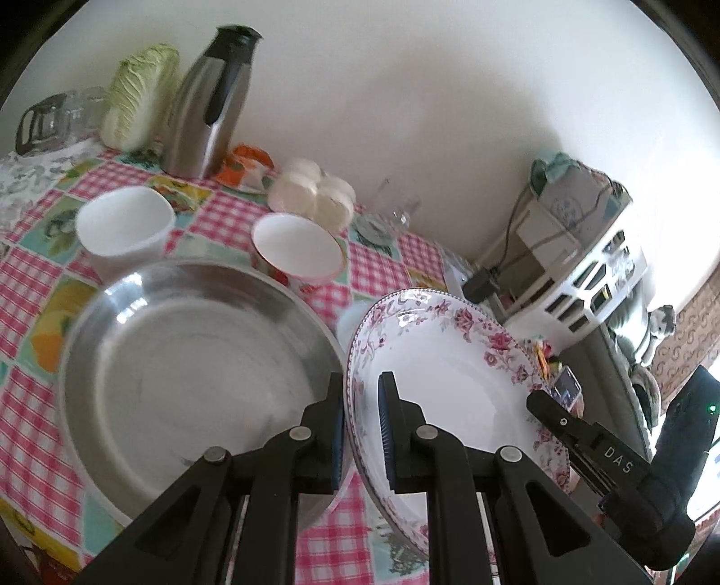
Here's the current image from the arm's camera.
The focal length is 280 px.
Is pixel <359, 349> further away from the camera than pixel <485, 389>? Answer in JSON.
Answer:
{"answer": false}
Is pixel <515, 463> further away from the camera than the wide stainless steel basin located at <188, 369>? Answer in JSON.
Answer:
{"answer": false}
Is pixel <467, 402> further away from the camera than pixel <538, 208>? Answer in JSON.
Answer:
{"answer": false}
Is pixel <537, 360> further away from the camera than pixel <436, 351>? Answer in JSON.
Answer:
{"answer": true}
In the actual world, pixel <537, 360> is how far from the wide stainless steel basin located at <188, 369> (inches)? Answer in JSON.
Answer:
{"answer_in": 25}
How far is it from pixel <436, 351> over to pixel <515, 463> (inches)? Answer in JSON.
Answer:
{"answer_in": 5}
